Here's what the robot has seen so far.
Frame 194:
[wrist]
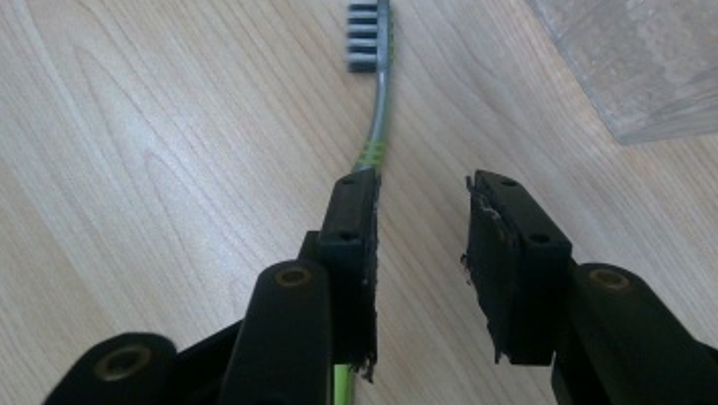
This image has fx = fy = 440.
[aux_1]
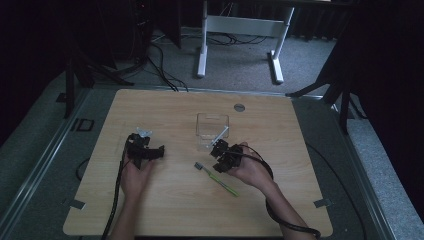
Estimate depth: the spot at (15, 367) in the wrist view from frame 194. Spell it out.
Seventeen centimetres.
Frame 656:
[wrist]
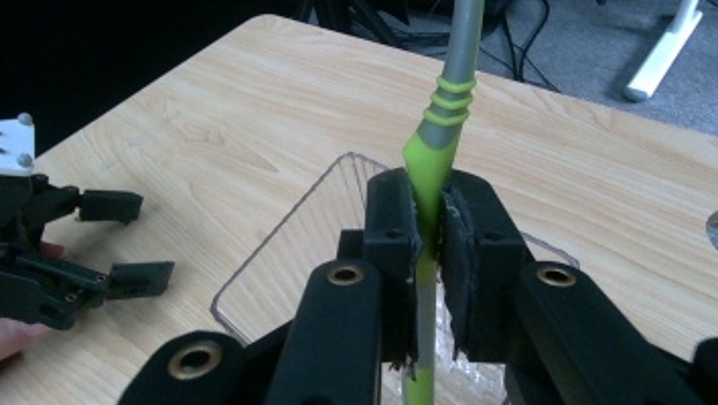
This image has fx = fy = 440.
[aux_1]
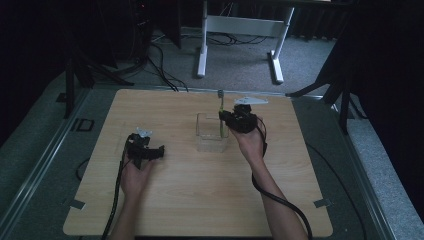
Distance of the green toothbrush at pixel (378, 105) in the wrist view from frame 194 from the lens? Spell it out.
Sixteen centimetres.
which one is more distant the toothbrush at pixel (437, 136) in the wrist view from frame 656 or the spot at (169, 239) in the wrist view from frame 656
The spot at (169, 239) in the wrist view from frame 656.
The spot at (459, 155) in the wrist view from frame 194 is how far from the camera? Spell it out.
Seventeen centimetres.
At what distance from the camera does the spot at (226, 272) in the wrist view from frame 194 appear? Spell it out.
Seventeen centimetres.
